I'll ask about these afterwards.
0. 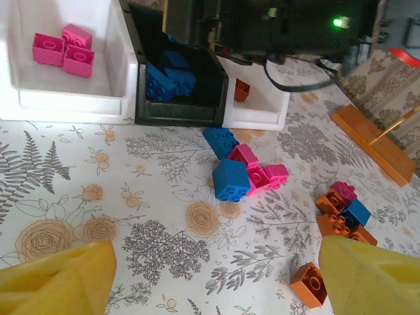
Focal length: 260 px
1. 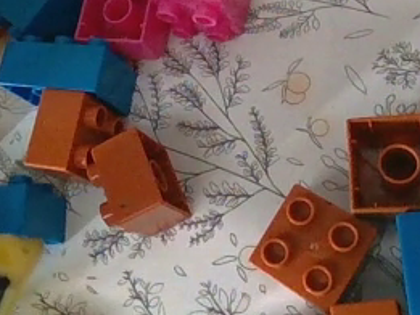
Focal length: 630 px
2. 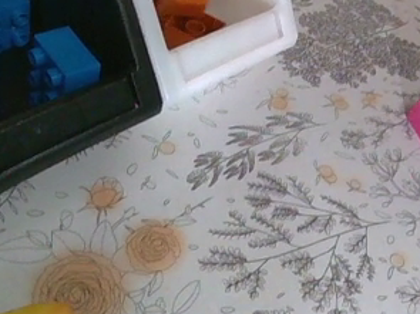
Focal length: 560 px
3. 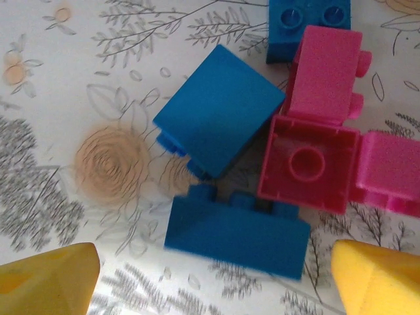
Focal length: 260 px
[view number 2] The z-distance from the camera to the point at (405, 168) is 36 centimetres.
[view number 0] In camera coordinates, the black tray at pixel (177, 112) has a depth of 32 centimetres.
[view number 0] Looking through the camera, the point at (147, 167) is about 30 centimetres away.
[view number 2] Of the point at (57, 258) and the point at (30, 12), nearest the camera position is the point at (57, 258).
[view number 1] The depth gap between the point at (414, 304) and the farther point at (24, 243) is 5 centimetres.
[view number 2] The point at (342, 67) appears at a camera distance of 41 centimetres.
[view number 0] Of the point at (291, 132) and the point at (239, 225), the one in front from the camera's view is the point at (239, 225).
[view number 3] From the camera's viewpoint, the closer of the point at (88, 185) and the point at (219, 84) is the point at (219, 84).
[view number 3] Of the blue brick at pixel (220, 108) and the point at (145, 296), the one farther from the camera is the point at (145, 296).
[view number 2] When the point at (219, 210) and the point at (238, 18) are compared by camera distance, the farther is the point at (238, 18).
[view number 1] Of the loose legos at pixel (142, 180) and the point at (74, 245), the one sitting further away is the point at (74, 245).
